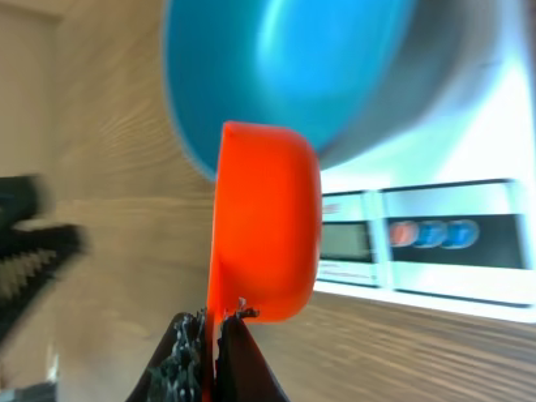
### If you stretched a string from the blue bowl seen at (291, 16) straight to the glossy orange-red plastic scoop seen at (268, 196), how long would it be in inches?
7.2

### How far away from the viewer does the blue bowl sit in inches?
9.9

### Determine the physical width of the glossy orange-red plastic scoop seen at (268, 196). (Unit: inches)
1.0

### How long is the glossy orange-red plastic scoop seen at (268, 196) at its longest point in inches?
2.0

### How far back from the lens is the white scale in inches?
8.0

